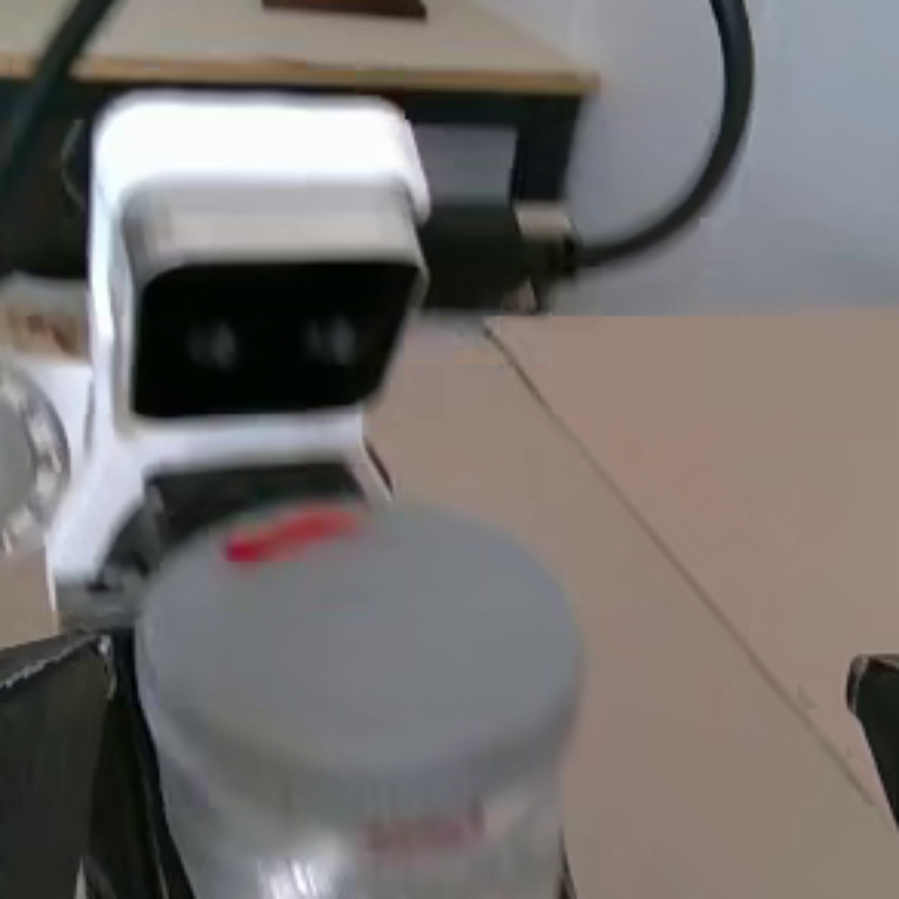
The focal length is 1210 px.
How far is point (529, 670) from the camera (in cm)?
12.7
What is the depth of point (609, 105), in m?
1.160
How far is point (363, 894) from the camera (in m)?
0.124
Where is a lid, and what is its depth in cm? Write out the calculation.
Position in the image: (348, 661)
Edge pixels: (139, 662), (581, 662)
Span in the image = 581 - 139 = 442 px
Actual span: about 4.7 cm
Distance = focal length * actual span / span in the image = 1210 * 4.7 / 442 = 12.9 cm
